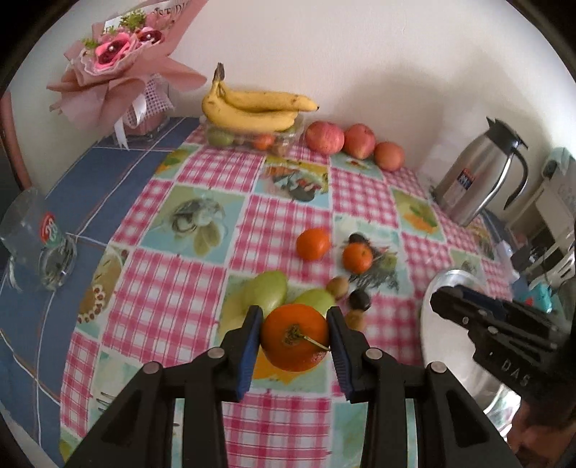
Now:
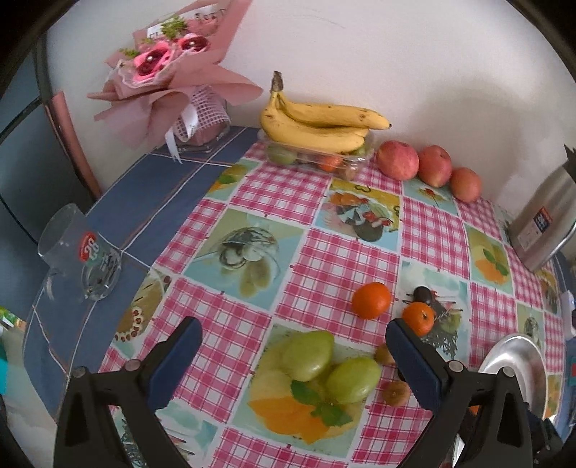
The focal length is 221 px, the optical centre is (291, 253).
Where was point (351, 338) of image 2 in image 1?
[300, 280]
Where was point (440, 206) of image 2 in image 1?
[366, 173]
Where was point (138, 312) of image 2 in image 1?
[98, 289]
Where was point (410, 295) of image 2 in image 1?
[346, 242]
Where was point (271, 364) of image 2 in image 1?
[233, 312]
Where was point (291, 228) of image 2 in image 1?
[233, 196]
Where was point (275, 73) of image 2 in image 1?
[219, 64]
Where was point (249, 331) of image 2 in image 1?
[208, 284]
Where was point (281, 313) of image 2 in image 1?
[234, 265]
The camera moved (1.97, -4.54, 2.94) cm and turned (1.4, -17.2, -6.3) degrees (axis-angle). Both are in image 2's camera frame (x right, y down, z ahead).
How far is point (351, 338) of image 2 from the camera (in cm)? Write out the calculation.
Match in image 1: (300, 280)
Lens distortion: too large to triangulate
Estimated depth ≈ 20.8 cm
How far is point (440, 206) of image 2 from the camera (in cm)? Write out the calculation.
Match in image 1: (366, 173)
Lens distortion: too large to triangulate
Estimated depth ≈ 32.1 cm
